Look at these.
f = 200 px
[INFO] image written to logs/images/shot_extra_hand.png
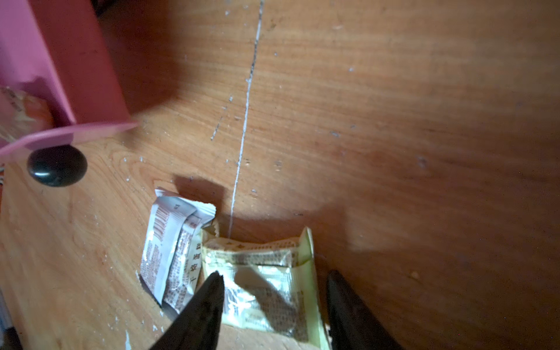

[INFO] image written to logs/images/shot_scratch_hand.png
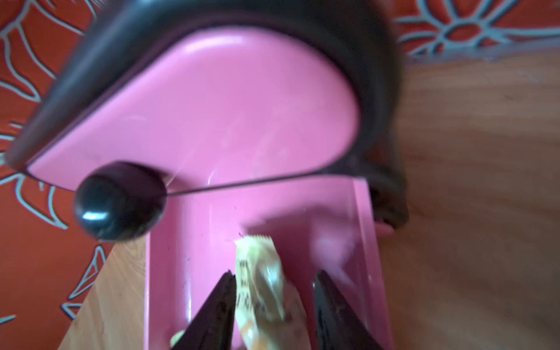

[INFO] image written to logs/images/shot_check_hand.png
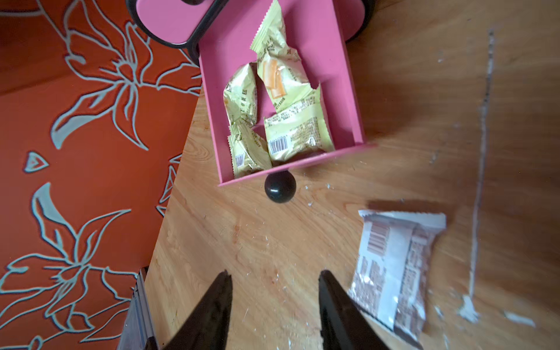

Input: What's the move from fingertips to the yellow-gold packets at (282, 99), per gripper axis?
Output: right by 0.2 inches; up by 2.4 inches; forward by 5.0 inches
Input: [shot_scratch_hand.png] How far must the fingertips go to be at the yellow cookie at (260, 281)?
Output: about 0.6 inches
